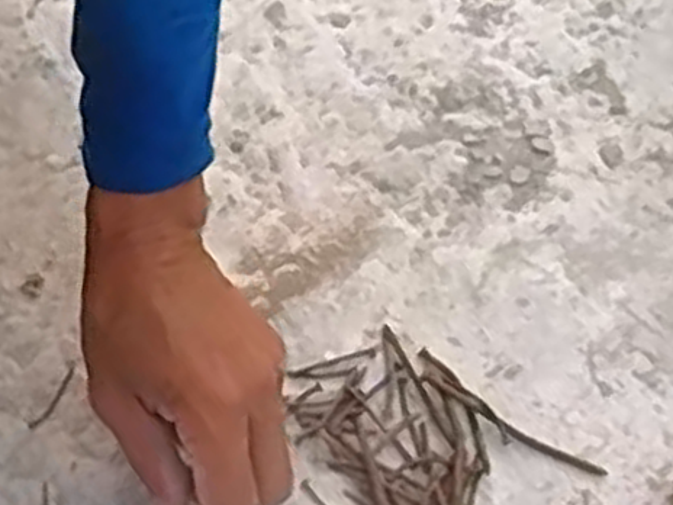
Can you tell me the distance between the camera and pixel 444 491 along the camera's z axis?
1.648 ft

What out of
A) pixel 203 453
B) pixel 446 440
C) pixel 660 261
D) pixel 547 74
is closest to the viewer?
pixel 203 453

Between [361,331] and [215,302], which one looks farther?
[361,331]

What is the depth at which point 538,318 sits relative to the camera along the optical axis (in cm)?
56.1

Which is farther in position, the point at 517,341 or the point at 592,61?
the point at 592,61

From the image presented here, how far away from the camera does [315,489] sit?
1.627 ft

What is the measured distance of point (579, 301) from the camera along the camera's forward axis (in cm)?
57.0

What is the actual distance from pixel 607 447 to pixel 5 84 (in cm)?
38.7

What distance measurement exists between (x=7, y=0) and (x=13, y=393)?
260mm

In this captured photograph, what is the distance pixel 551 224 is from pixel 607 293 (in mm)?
49

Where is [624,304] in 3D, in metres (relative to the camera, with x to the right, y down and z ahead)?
(0.149, 0.027, 0.570)

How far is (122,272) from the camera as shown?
1.398 feet

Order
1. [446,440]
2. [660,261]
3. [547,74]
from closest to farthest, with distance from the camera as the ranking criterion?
[446,440]
[660,261]
[547,74]

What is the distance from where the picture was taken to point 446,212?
592 mm

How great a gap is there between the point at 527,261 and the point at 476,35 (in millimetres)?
160

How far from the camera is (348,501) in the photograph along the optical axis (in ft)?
1.625

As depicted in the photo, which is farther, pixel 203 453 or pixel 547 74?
pixel 547 74

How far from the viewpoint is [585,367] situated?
55.0cm

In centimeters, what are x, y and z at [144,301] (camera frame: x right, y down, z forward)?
(-7.8, 2.0, 42.2)

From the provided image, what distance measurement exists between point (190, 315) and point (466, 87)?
27.8cm

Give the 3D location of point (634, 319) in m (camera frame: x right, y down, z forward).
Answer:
(0.154, 0.035, 0.568)

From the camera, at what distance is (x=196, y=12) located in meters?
0.419

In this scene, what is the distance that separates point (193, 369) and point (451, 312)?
18.9cm
